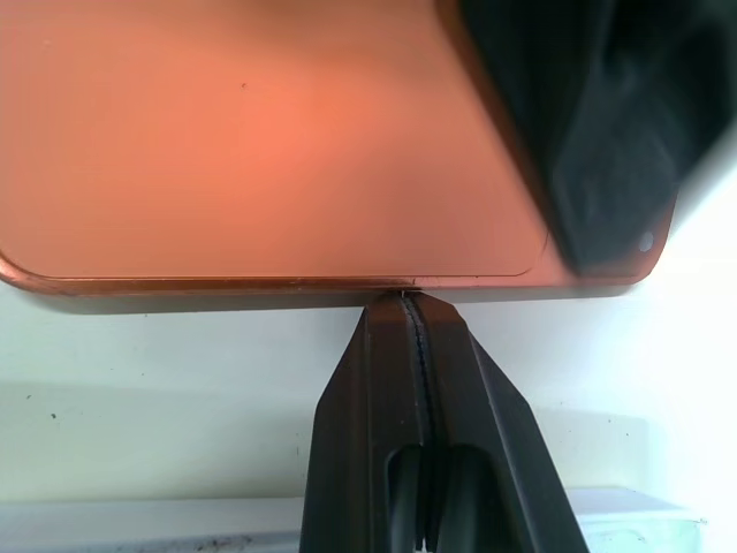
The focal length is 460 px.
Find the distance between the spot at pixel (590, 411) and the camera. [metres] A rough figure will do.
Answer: approx. 0.12m
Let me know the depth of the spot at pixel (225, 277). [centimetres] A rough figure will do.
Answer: approx. 8cm
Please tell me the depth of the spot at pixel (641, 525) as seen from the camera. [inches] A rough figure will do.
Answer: approx. 5in
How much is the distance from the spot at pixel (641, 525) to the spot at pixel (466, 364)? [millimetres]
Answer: approx. 88mm
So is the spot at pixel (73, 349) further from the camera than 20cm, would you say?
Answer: no
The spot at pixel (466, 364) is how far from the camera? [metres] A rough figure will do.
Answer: approx. 0.07m
